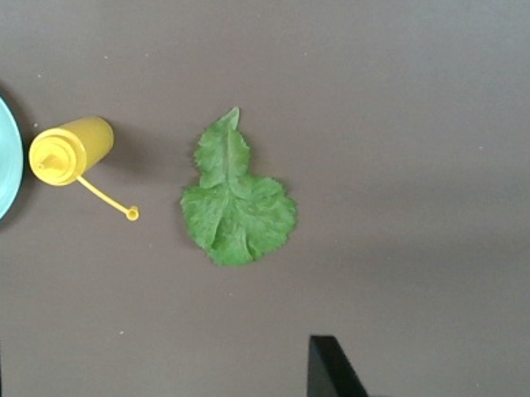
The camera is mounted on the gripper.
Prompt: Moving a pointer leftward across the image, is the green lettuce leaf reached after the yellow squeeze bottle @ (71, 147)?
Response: No.

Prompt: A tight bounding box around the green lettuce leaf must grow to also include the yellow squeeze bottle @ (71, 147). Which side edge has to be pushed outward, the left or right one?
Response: Left.

